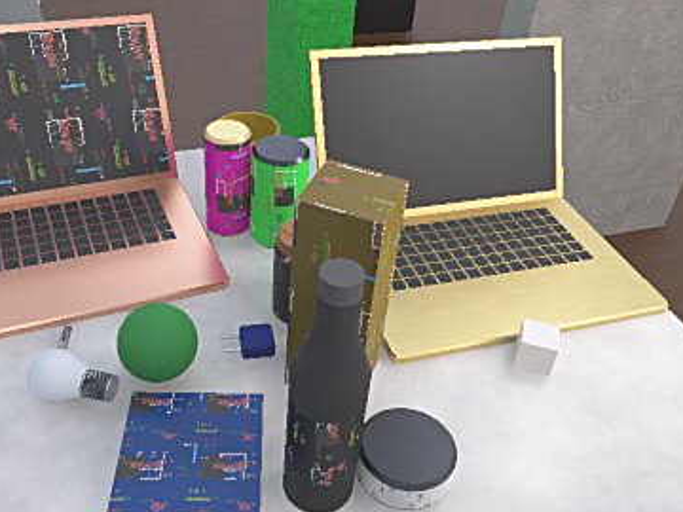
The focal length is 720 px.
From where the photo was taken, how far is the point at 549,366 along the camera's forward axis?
730 mm

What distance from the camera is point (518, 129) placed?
37.47 inches

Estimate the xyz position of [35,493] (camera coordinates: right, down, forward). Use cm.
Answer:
(-24.7, 19.2, 58.1)

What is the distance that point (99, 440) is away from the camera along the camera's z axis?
62.7cm

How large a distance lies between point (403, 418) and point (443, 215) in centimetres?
36.3

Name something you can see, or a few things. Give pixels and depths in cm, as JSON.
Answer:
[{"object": "can", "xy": [276, 184], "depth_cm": 80.3}, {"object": "bulb", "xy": [69, 378], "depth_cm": 63.1}]

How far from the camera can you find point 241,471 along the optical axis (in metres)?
0.602

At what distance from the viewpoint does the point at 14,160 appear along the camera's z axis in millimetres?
862

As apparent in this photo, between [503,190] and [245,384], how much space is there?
0.456 meters

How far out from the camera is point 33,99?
2.825 feet

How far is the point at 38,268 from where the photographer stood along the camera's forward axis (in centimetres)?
78.0

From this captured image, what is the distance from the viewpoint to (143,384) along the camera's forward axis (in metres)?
0.682

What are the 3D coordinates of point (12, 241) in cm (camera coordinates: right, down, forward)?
(-37.1, -1.6, 81.0)
